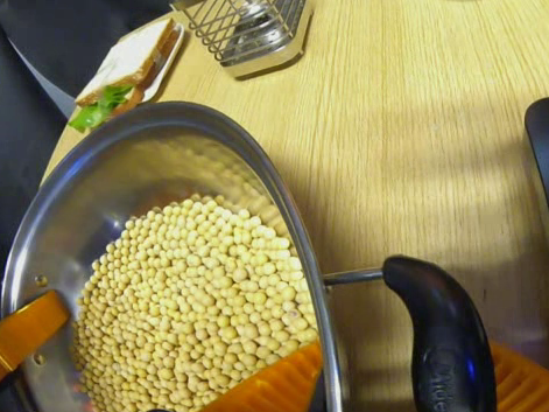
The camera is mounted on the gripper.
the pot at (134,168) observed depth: 23.2 cm.
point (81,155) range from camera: 22.9 cm.
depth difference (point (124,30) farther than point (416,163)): 41.7 cm.
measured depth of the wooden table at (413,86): 22.2 cm.
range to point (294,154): 24.7 cm.
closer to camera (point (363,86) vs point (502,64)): Point (502,64).
